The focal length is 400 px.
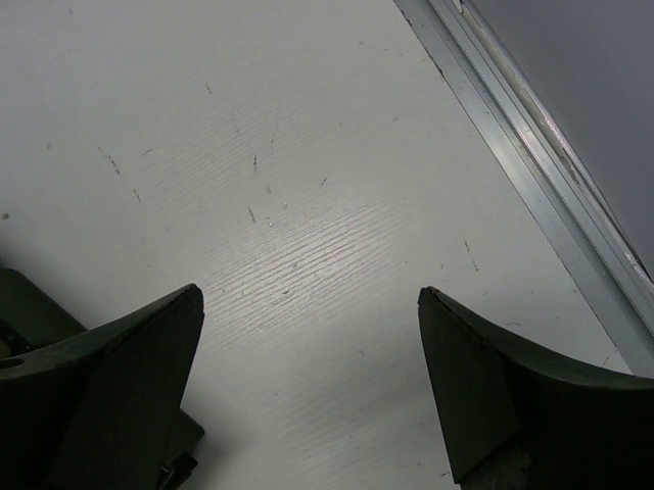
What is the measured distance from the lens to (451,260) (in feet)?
0.982

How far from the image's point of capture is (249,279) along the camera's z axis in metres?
0.318

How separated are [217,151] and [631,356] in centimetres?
35.1

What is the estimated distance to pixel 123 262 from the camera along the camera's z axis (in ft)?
1.097

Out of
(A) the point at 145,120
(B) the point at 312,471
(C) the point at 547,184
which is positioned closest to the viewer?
(B) the point at 312,471

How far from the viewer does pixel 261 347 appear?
1.020ft

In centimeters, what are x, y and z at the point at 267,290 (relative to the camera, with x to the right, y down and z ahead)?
(-4.7, 3.1, 31.5)

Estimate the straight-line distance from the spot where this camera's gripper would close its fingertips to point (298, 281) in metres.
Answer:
0.164

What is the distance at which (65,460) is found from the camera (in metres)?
0.072

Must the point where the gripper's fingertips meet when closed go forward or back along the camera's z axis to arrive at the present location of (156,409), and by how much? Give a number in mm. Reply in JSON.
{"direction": "back", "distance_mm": 41}

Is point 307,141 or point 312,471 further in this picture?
point 307,141

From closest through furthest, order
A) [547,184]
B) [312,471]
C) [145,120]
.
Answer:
[312,471] < [547,184] < [145,120]

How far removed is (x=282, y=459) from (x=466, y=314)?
243 millimetres

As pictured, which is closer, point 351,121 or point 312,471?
point 312,471

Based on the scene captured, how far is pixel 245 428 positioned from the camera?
305 mm

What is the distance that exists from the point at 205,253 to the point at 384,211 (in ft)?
0.484

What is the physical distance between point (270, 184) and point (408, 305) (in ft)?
0.477

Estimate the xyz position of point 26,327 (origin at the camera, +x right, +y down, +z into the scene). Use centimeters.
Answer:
(-21.1, 5.4, 27.8)

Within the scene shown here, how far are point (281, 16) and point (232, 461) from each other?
36.6 cm

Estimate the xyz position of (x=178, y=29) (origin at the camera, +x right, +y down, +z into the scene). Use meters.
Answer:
(-0.133, -0.198, 0.353)

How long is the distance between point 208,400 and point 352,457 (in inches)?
4.63

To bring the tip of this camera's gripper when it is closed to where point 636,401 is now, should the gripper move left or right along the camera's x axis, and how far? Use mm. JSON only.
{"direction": "right", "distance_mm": 43}

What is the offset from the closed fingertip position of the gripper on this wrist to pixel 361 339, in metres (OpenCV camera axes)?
(0.032, 0.050, 0.152)

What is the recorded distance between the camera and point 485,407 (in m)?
0.089

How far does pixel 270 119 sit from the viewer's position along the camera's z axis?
13.06 inches

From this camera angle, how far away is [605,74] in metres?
0.269
